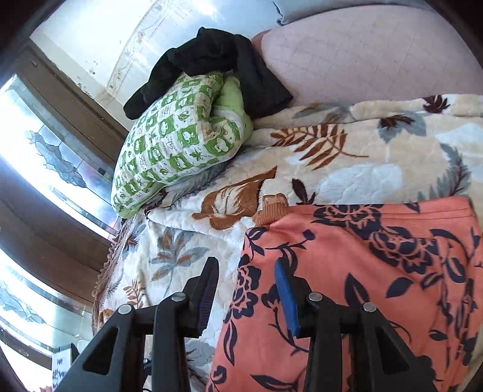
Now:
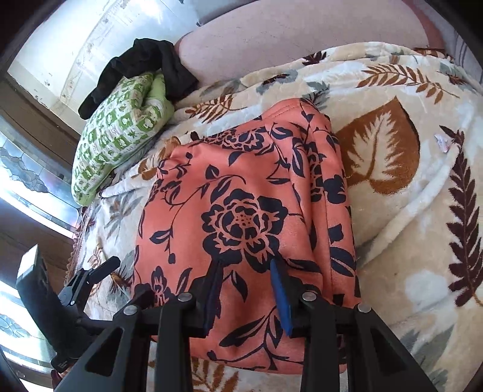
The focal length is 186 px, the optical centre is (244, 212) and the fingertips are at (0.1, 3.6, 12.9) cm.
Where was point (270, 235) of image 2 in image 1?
out of view
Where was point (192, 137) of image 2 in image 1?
[296, 189]
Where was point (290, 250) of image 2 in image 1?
out of view
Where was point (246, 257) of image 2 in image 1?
out of view
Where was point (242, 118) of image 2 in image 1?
[377, 184]
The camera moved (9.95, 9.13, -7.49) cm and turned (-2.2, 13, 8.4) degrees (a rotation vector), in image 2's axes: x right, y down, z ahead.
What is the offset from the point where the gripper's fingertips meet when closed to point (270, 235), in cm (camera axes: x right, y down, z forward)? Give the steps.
In image 1: out of view, so can't triangulate
Depth ≈ 13.4 cm
Right of the camera = (x - centre x) · depth / focal length = (270 - 244) · 13.4 / 186 = 1.9 cm
Down from the camera = (y - centre y) · depth / focal length = (235 - 212) · 13.4 / 186 = 1.7 cm
Offset = (right, down, depth) - fingertips = (1.9, 1.7, 13.4) - (0.1, 3.6, 12.9) = (1.8, -1.9, 0.5) cm
Is that point where the fingertips would close? maybe
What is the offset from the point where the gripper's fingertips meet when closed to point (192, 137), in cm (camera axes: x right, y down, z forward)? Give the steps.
In image 1: (296, 189)
Lens distortion: too large to triangulate
Depth ≈ 30.3 cm
Right of the camera ≈ -9.3 cm
Down from the camera ≈ -13.4 cm
Offset = (right, down, depth) - fingertips = (-9.3, -13.4, 30.3) - (0.1, 3.6, 12.9) = (-9.4, -17.0, 17.4) cm
Is that point where the fingertips would close? no
